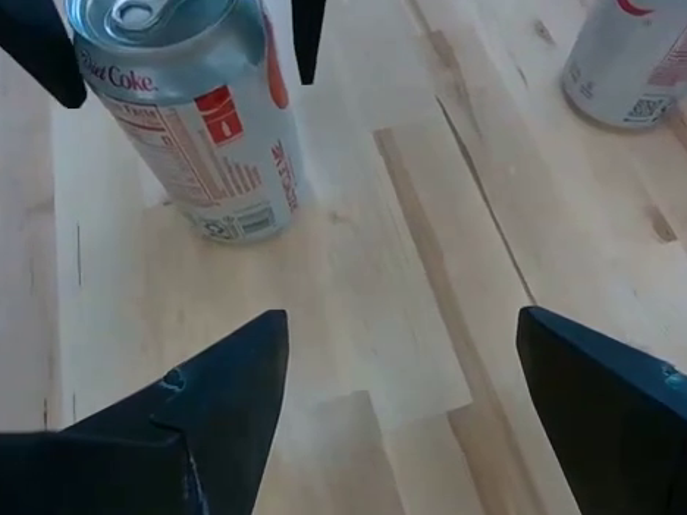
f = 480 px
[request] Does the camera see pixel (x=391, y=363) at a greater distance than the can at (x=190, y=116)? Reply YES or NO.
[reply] YES
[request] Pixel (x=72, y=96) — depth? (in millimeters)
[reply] About 163 mm.
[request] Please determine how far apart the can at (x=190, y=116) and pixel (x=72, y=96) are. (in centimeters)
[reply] Looks like 4.2 cm.
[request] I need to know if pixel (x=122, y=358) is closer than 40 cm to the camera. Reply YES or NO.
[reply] YES
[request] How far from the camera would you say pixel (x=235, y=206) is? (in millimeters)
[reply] Looks like 212 mm.
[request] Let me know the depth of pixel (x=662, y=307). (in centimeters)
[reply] 22.5 cm or so.
